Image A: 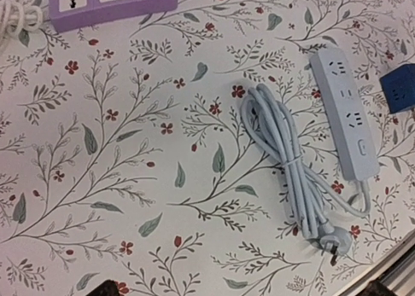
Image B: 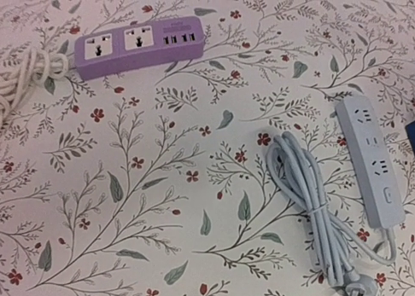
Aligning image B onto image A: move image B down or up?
up
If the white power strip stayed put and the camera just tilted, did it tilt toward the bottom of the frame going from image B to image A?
yes
